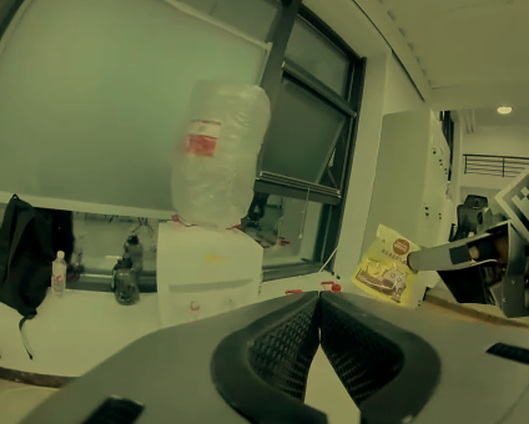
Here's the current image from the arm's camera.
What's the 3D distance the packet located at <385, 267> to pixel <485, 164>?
approx. 761 cm
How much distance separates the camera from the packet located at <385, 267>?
approx. 21 cm
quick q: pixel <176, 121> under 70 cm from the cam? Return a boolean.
false
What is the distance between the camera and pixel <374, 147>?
approx. 138 cm
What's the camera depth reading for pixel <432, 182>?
approx. 107 cm
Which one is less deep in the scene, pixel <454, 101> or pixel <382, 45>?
pixel <382, 45>
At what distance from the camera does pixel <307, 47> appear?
approx. 130 cm
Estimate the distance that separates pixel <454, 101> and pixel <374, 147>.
approx. 186 cm
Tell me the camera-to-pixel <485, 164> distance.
approx. 329 cm
